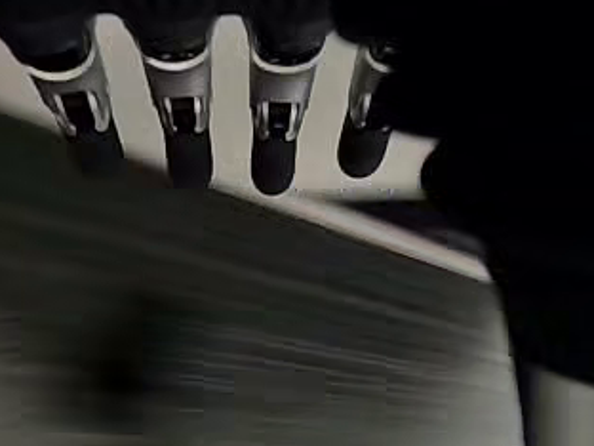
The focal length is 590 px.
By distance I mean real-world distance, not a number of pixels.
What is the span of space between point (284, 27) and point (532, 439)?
0.10 metres

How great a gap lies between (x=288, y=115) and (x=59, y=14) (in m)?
0.10

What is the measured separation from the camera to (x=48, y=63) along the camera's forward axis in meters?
0.15

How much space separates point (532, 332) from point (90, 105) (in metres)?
0.13

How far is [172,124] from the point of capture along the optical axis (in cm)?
23.5

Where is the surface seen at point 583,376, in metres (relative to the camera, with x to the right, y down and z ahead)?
(0.050, 0.027, 0.104)

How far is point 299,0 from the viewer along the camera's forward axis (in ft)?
0.36

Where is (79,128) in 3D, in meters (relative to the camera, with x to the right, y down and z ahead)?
(-0.067, -0.029, 0.188)

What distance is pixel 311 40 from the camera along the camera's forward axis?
0.13 metres

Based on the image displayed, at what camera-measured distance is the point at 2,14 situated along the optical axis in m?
0.12

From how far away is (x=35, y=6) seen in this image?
11.2 cm

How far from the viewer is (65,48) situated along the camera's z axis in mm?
135

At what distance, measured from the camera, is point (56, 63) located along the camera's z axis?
14.6cm

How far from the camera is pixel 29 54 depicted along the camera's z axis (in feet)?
0.46

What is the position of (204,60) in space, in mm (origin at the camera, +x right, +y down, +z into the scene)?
(-30, -52, 203)
